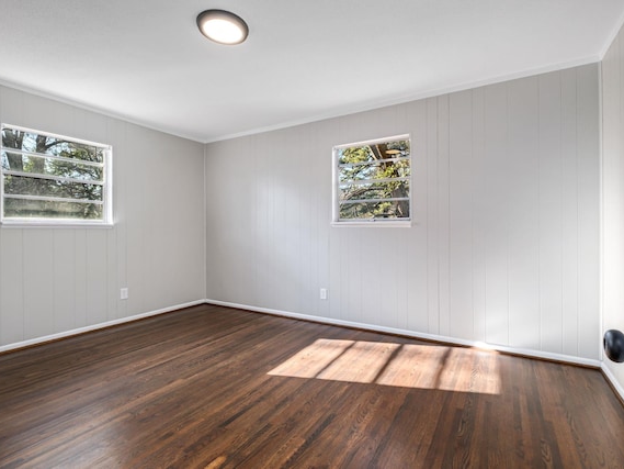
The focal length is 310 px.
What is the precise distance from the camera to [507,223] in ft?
9.51

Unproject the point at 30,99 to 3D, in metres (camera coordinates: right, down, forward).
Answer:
(-2.89, -1.39, 3.32)

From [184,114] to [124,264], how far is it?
6.73 ft

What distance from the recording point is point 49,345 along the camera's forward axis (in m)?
3.32

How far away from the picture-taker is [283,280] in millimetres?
4378

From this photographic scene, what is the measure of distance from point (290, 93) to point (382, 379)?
2907 mm

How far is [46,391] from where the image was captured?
2351 millimetres

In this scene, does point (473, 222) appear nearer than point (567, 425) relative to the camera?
No

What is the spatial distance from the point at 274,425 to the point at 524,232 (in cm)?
263

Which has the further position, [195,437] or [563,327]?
[563,327]

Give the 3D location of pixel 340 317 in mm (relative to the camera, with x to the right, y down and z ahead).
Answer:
(360, 1034, 3901)

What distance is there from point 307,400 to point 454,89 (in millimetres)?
3127

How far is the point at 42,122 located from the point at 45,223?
1065 mm

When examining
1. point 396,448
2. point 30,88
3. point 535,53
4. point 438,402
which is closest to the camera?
point 396,448

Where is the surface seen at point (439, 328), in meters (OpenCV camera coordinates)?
(1.33, 0.98, 3.24)

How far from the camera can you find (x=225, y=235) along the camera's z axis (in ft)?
16.2

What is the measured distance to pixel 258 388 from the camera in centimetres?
234

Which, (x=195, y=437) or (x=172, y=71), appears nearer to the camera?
(x=195, y=437)

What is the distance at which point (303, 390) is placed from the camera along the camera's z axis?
2298 millimetres

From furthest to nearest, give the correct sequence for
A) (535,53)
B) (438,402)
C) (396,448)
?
(535,53)
(438,402)
(396,448)

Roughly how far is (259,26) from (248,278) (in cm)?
330

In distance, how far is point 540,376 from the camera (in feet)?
7.98

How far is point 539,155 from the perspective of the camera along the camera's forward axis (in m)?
2.75
